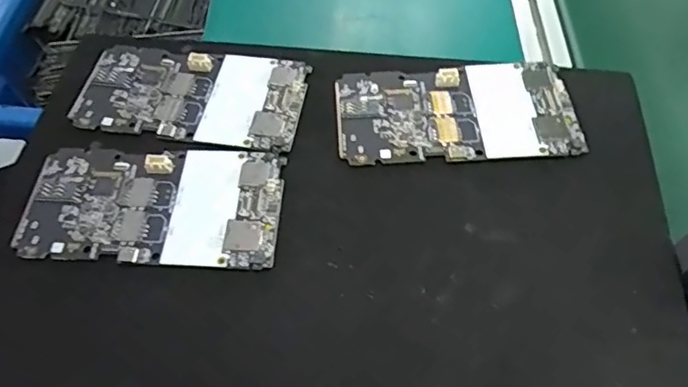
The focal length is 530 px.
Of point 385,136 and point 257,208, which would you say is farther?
point 385,136

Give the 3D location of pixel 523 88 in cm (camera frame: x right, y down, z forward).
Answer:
(10.3, -6.1, 31.1)

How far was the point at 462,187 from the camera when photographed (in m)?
0.28

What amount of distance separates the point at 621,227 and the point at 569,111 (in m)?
0.07

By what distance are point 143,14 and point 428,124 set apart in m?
0.53

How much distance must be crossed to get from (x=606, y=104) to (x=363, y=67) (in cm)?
13.9

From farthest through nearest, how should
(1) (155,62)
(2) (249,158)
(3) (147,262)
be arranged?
(1) (155,62)
(2) (249,158)
(3) (147,262)

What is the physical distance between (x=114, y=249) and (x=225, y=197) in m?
0.06

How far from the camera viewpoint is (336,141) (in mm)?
290

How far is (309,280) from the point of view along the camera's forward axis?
254 millimetres

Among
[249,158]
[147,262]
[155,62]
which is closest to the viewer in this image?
[147,262]

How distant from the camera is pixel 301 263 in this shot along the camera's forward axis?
0.845 feet

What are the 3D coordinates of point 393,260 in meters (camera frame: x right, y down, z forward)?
(0.024, 0.032, 0.257)

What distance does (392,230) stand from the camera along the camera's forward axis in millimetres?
266

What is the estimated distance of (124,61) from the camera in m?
0.33

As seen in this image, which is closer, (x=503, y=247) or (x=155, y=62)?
(x=503, y=247)

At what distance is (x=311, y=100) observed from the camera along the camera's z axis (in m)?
0.31

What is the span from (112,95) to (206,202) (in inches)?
3.86

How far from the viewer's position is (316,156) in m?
0.29

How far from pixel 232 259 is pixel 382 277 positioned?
0.235 ft

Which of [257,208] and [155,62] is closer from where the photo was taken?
[257,208]

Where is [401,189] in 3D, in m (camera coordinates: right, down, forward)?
(0.030, -0.002, 0.280)

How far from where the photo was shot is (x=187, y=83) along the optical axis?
311 mm
